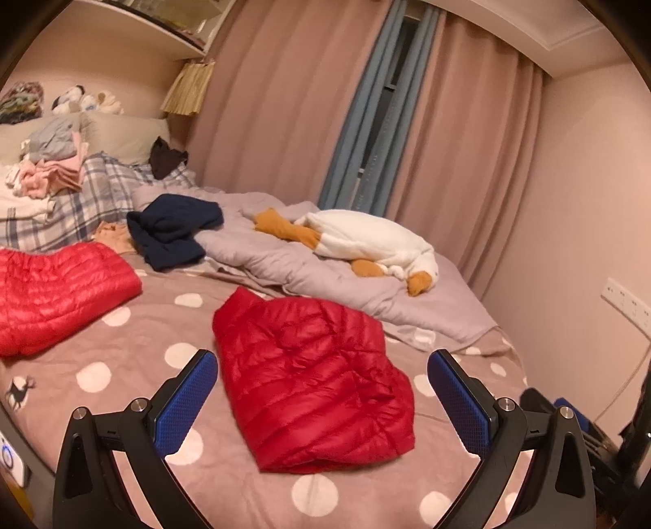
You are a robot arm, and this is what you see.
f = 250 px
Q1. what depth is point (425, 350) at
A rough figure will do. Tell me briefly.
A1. Roughly 646mm from the viewpoint.

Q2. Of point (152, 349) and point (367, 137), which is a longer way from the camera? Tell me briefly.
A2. Point (367, 137) is the more distant one.

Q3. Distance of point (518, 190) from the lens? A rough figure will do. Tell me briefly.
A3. Point (518, 190) sits about 1215mm away.

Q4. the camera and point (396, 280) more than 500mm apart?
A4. yep

